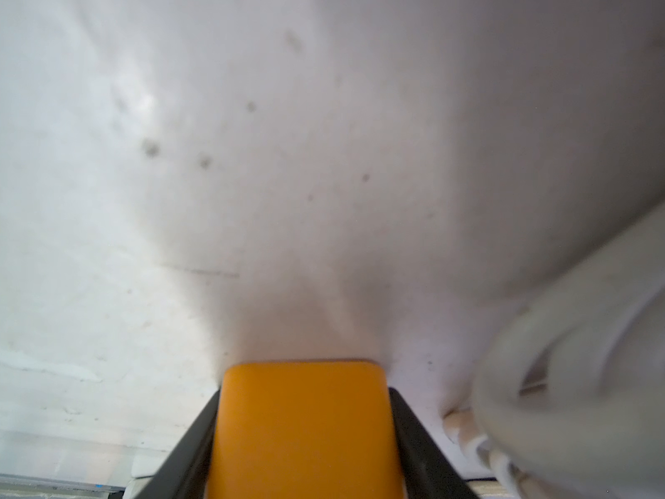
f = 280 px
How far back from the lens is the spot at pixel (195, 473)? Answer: 6.6 centimeters
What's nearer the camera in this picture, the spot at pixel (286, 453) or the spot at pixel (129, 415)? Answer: The spot at pixel (286, 453)
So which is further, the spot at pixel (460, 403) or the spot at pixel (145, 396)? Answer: The spot at pixel (460, 403)
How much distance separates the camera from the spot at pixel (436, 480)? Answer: 6.4 centimeters
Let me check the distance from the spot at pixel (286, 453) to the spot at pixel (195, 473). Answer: 2.3 centimeters
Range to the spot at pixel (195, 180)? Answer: 3.7 centimeters
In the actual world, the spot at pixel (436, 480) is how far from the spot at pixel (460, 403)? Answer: 6.1 centimeters
